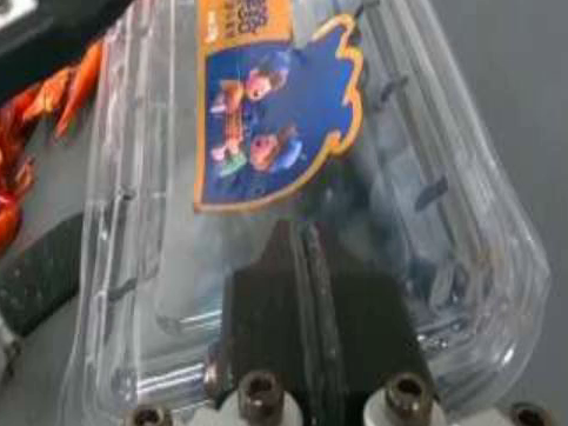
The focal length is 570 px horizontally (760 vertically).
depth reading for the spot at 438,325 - 14 centimeters
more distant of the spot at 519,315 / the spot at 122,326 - The spot at 122,326
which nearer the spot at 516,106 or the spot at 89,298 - The spot at 516,106
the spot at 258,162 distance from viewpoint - 17 centimeters
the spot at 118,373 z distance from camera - 19 centimeters
